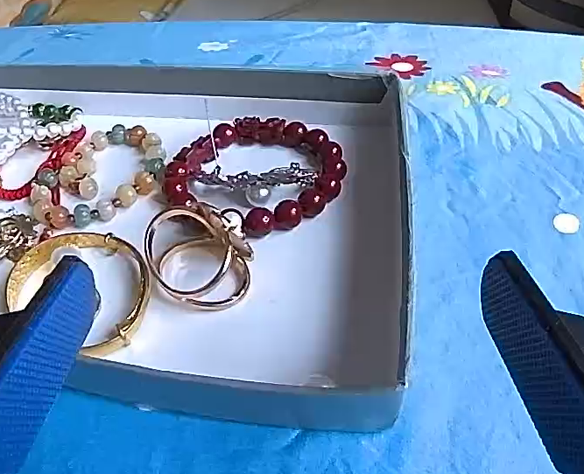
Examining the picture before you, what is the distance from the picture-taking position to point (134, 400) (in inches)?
6.57

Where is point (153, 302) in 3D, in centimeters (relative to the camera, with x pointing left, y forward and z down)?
(5.2, 20.0, 2.6)

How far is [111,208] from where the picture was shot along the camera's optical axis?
0.748 ft

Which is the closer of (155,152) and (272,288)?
(272,288)

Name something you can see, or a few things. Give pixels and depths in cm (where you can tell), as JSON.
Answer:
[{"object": "shallow grey box", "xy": [397, 243]}, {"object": "cloth", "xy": [550, 156], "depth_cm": 25.8}, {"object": "dark red bead bracelet", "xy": [256, 169]}, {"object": "gold bangle", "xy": [139, 288]}, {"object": "mixed bead bracelet", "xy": [112, 182]}]

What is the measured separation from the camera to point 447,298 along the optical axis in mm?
200

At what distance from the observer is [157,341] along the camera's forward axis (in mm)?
188

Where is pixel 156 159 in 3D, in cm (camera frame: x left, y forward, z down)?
(6.4, 24.9, -3.6)

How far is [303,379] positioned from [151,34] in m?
0.301

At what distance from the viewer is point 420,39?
1.164ft

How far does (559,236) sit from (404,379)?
0.122 m

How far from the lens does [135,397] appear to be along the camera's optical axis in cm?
16.4

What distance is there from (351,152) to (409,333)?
0.125 metres

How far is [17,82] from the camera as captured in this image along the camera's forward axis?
288mm

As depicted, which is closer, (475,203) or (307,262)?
(307,262)

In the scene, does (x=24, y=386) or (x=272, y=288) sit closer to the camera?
(x=24, y=386)

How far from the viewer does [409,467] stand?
0.155 m

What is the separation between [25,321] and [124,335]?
99 mm
